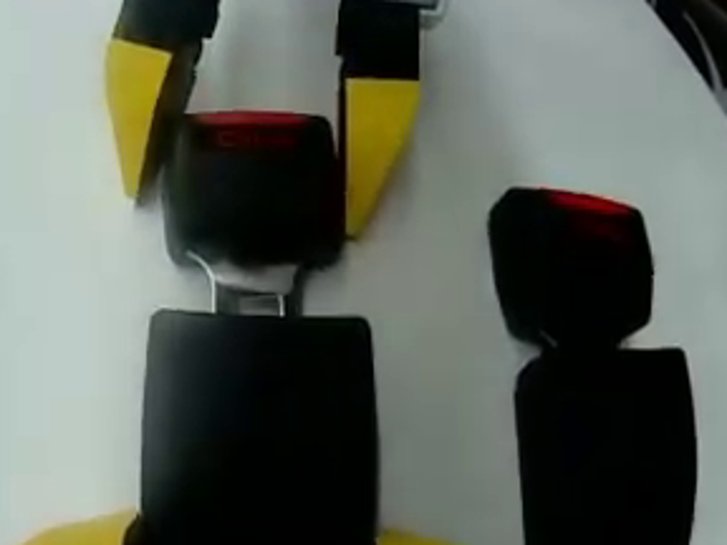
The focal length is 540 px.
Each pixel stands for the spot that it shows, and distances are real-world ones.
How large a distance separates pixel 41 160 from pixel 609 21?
12.92 inches

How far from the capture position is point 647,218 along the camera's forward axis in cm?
21.0

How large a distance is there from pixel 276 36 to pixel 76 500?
0.613 ft

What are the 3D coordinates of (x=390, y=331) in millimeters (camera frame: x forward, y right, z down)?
(154, 8, 17)

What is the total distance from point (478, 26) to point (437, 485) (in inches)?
8.32

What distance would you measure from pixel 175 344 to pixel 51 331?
0.142 feet

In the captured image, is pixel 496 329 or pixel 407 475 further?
pixel 496 329

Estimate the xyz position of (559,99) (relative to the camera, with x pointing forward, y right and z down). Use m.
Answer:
(0.231, 0.095, -0.079)

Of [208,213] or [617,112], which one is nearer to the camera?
[208,213]

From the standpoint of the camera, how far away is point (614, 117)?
0.781 ft

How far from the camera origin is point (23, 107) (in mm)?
160

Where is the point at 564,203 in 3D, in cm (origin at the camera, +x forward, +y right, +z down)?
(15.8, 6.4, -2.1)

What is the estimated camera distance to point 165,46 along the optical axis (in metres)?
0.139

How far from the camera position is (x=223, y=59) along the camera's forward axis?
192mm

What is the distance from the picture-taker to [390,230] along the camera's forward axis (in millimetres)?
171

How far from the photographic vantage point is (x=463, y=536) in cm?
13.2

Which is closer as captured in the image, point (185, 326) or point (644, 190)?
point (185, 326)

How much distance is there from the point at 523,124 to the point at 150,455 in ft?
0.619

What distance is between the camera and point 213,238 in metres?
0.141

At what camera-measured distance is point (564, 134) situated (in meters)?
0.219

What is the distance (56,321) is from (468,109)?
0.561 ft

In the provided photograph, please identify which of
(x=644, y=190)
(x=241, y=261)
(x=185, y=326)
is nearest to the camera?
(x=185, y=326)

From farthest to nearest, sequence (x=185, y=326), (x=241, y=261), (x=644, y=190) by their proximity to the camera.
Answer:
1. (x=644, y=190)
2. (x=241, y=261)
3. (x=185, y=326)
